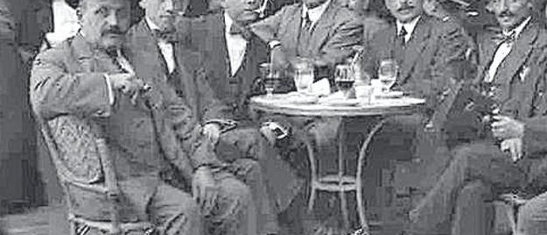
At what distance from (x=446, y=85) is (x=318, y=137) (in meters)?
0.53

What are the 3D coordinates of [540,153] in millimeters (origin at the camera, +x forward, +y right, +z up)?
(5017, 896, -122)

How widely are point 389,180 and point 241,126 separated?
620 mm

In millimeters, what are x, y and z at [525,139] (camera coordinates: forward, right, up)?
(5027, 847, -75)

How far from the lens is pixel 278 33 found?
5768 millimetres

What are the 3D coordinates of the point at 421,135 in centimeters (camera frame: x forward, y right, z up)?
(552, 54, -7)

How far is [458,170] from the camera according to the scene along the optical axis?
16.7 ft

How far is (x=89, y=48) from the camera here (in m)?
4.80

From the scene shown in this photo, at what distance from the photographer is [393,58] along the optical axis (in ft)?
18.8

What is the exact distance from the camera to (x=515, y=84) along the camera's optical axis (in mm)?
5205

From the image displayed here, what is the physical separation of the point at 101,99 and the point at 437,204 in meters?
1.24

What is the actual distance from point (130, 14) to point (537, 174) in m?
1.46

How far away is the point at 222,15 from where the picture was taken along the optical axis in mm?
5523

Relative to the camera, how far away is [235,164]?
5.20m

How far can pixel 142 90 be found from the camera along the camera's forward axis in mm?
4843

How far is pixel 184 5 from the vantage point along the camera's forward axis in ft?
16.9

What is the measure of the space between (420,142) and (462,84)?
27 cm

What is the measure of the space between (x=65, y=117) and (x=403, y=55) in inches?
59.5

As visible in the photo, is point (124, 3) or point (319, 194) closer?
point (124, 3)
